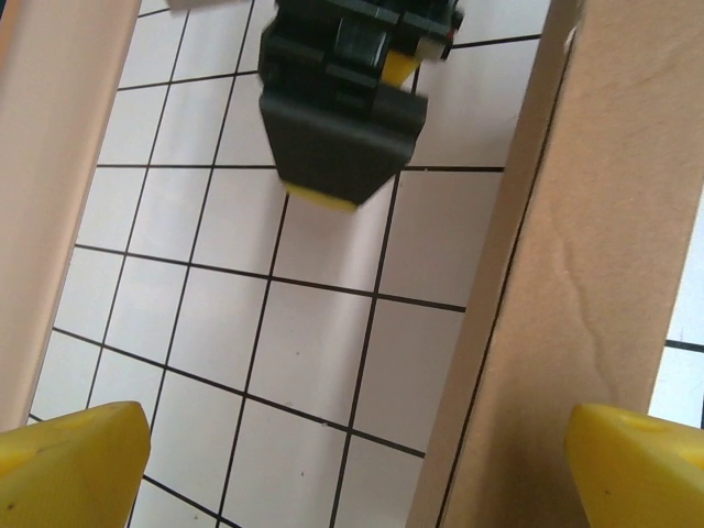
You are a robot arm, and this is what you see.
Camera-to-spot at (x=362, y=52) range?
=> 15.0 centimeters
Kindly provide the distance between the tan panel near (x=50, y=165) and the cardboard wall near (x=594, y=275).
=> 59.9 centimeters
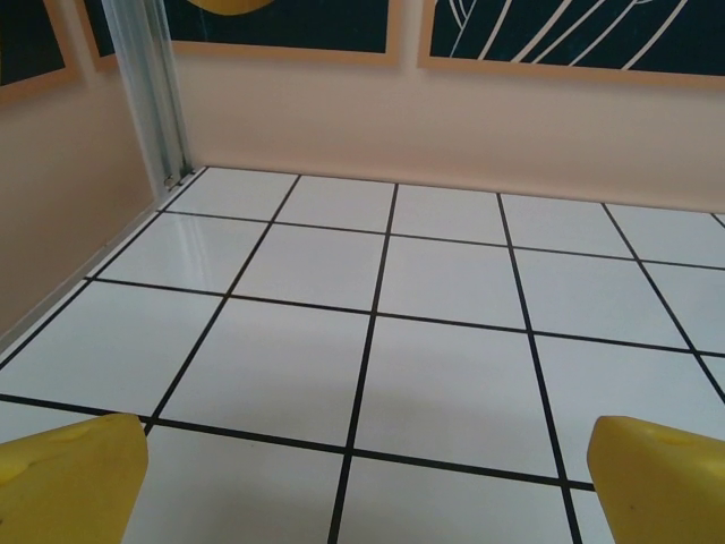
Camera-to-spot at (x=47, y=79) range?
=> 34.6 centimeters
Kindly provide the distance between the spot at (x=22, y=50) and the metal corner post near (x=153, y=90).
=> 13.3 centimeters
